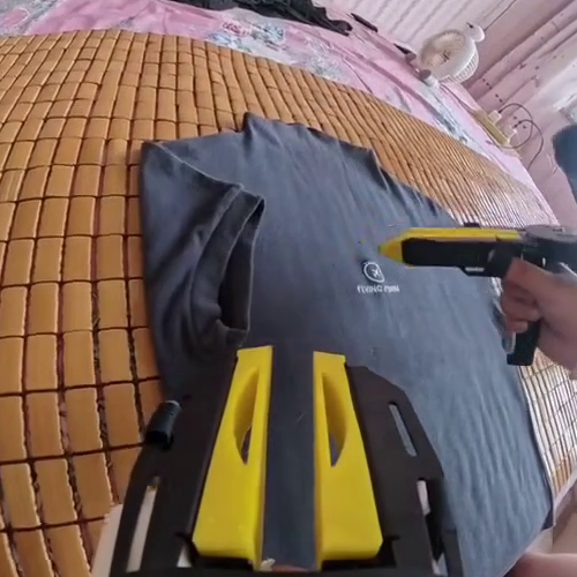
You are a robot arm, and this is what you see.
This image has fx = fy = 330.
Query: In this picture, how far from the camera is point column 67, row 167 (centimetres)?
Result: 29.5 centimetres
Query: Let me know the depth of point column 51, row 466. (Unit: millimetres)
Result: 169 millimetres
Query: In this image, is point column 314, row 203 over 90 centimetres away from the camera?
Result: no
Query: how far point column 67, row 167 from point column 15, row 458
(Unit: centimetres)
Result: 28.3 centimetres
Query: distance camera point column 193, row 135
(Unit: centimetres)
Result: 39.6 centimetres
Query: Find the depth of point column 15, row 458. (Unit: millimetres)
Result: 160 millimetres
